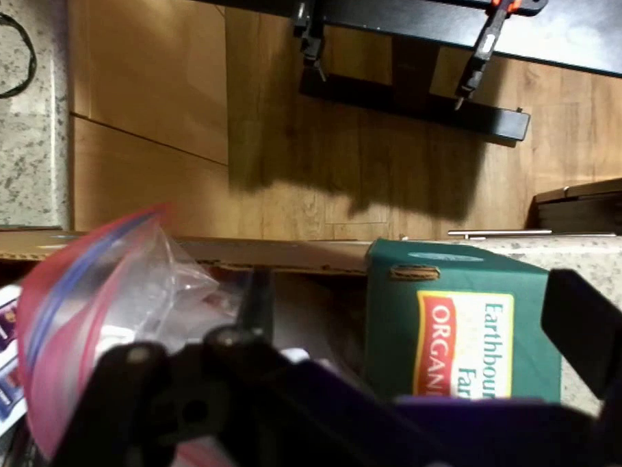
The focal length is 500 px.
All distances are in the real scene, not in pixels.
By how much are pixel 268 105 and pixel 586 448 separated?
147.8 cm

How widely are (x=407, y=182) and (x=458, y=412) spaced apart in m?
1.378

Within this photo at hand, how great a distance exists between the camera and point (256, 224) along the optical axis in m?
1.498

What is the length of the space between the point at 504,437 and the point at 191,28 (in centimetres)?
123.9

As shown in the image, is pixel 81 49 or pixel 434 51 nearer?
pixel 81 49

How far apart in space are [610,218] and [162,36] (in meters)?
0.914

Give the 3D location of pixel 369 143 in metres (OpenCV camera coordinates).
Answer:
(0.170, -0.260, 1.448)

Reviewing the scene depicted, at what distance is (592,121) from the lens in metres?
1.368

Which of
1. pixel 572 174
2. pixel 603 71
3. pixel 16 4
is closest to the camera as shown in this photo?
pixel 603 71

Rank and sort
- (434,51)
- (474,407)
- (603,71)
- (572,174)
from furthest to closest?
1. (572,174)
2. (434,51)
3. (603,71)
4. (474,407)

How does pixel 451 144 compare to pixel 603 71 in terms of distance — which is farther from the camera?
pixel 451 144

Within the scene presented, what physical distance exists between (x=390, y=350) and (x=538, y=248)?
342 mm

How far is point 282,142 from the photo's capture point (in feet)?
4.862

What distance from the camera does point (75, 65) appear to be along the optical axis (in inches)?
27.21

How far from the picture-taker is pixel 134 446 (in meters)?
0.084

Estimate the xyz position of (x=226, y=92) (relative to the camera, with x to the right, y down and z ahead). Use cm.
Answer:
(-24.5, -40.6, 144.5)

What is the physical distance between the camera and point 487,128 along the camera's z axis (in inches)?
53.02

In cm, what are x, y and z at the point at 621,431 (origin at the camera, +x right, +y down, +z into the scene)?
(4.8, 3.1, 7.8)

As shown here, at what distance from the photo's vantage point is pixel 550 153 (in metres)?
1.384

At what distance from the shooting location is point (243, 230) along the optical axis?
1.504 meters

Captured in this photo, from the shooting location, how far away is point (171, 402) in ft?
0.363

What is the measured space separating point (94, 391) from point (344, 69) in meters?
1.422

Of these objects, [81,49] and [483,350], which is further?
[81,49]
